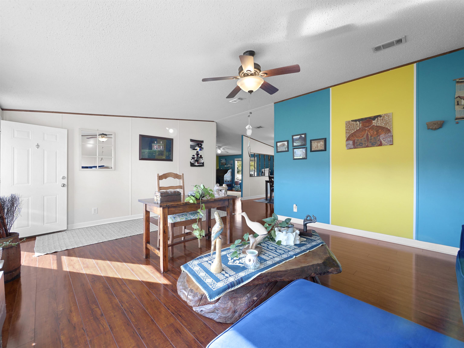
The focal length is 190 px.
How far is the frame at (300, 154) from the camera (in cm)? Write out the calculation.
Endpoints: (292, 153), (306, 153)
Actual span ~ 30.2 cm
Apparent span = 306 - 292 = 14 px
Distance from the camera = focal length * actual span / apparent span = 190 * 30.2 / 14 = 409.9 cm
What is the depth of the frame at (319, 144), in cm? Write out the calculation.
Endpoints: (310, 144), (326, 144)
Actual span ~ 33.0 cm
Apparent span = 326 - 310 = 16 px
Distance from the camera = focal length * actual span / apparent span = 190 * 33.0 / 16 = 391.9 cm
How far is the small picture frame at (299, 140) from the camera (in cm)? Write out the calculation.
Endpoints: (292, 140), (306, 140)
Actual span ~ 30.7 cm
Apparent span = 306 - 292 = 14 px
Distance from the camera = focal length * actual span / apparent span = 190 * 30.7 / 14 = 416.6 cm
